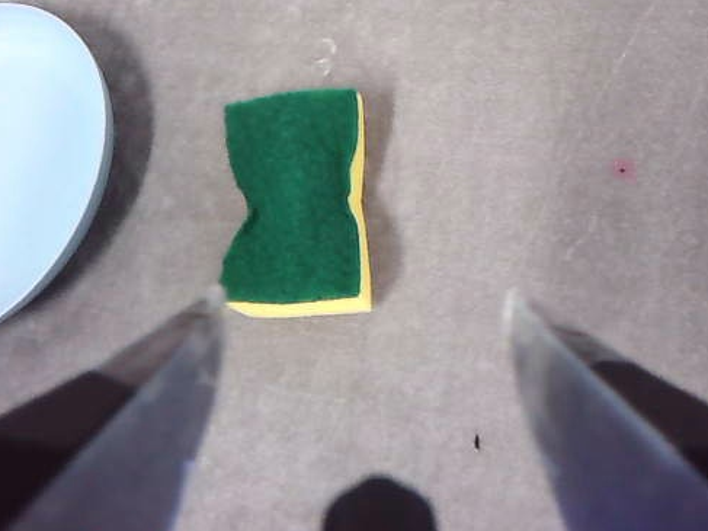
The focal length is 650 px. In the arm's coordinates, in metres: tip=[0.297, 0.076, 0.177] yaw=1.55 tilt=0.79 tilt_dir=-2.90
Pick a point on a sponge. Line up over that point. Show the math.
Sponge: pixel (297, 261)
Where the gripper would land: (460, 385)
Gap right in the picture ≈ -0.064 m
Gap up in the picture ≈ 0.050 m
Picture right, in the arm's axes = (cos(yaw), sin(yaw)) = (cos(1.55), sin(1.55)) = (0.021, 1.000)
Picture up, in the arm's axes = (-sin(yaw), cos(yaw)) = (-1.000, 0.021)
Move = gap right × picture right + gap up × picture up = -0.064 × (0.021, 1.000) + 0.050 × (-1.000, 0.021) = (-0.051, -0.063) m
New position = tip + move = (0.297, 0.076) + (-0.051, -0.063) = (0.246, 0.013) m
Length of the move = √((-0.051)² + (-0.063)²) = 0.081 m
Already lined up (within 0.02 m)? 0.081 ≥ 0.02, so no
